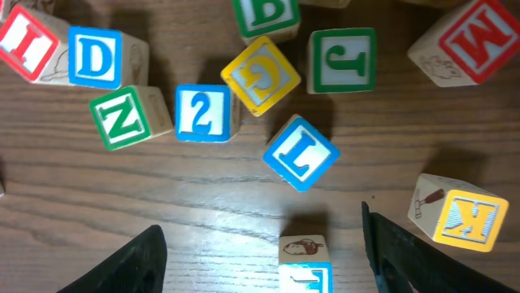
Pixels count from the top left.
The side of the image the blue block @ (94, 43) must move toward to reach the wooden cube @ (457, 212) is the right.
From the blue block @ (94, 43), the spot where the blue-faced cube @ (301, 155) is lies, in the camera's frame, 4 inches right, 2 inches down and 0 inches forward.
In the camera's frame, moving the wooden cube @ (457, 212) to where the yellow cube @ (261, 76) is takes 4 inches left, 3 inches up and 0 inches back.
